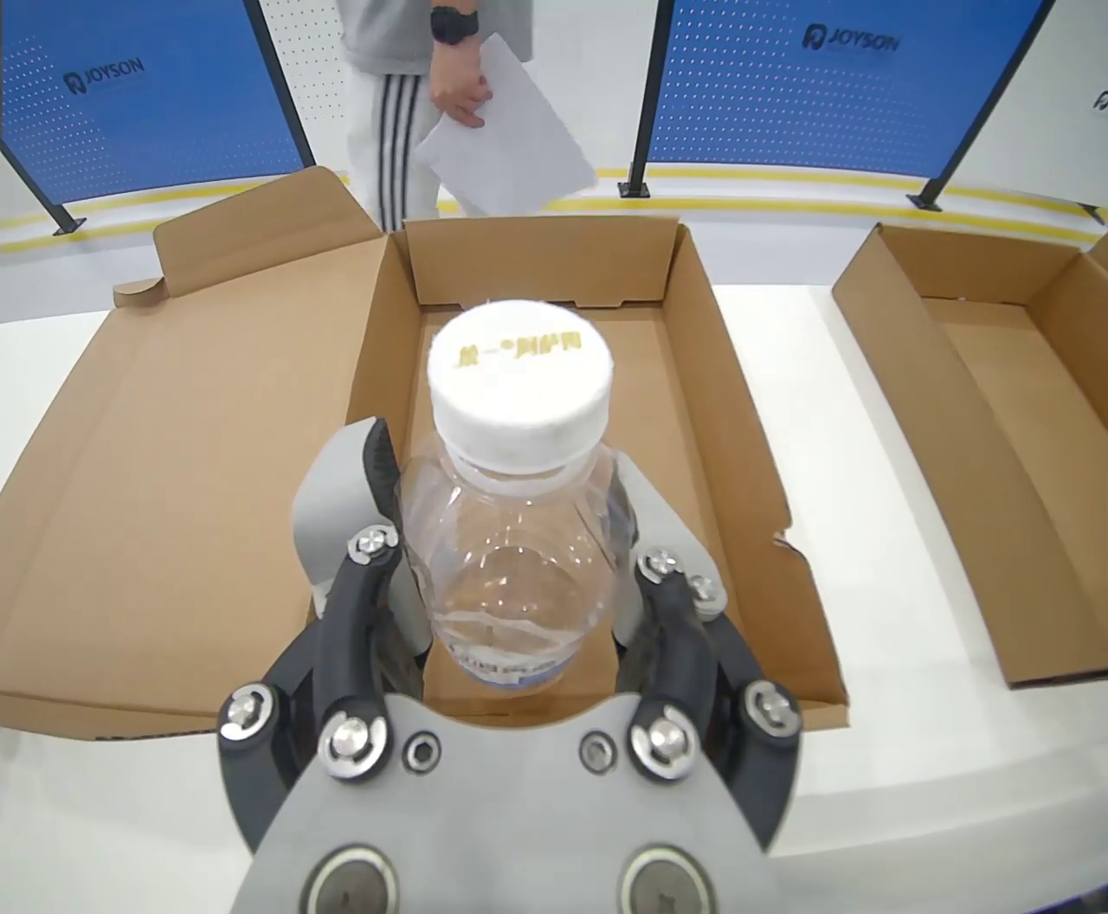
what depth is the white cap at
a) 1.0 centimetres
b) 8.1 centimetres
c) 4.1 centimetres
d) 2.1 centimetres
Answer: b
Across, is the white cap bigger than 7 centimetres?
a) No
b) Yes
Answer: a
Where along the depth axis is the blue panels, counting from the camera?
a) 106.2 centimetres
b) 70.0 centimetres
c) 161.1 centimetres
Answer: c
